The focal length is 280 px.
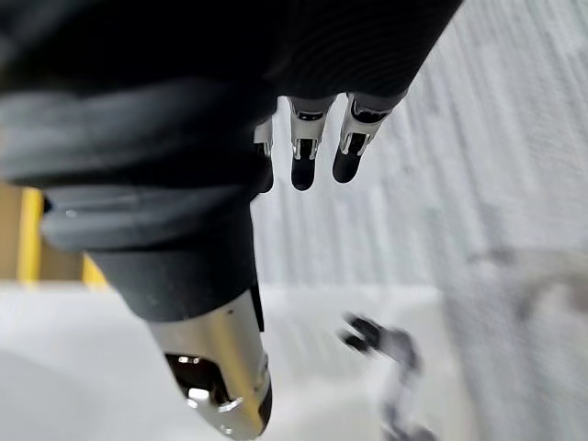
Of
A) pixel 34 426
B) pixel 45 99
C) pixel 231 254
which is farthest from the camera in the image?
pixel 34 426

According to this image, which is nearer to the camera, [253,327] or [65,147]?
[65,147]

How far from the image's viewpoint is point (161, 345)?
0.063m

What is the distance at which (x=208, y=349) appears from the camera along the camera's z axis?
0.065 metres

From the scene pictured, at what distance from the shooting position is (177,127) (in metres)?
0.043

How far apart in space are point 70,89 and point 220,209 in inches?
1.07

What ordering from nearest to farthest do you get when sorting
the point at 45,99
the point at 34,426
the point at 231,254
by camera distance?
the point at 45,99
the point at 231,254
the point at 34,426

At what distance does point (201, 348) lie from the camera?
0.212ft

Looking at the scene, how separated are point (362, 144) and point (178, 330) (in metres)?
0.129

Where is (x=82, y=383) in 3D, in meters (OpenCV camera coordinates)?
(-0.118, 0.088, 0.160)

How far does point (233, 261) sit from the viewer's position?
0.197 ft

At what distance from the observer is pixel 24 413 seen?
14.1 cm

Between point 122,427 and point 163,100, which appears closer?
point 163,100

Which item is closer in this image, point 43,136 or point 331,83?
point 43,136

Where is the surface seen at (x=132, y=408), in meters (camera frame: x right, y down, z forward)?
(-0.092, 0.106, 0.166)

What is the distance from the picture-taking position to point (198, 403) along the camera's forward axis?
0.237 ft

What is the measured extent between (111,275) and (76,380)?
6.12 inches

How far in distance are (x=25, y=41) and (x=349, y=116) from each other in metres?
0.112

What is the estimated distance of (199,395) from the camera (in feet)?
0.233

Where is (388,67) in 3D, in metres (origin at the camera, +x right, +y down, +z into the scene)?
(0.023, -0.036, 0.061)

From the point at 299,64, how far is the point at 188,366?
0.235ft

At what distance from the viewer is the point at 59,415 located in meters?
0.148

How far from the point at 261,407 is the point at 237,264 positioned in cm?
5.3
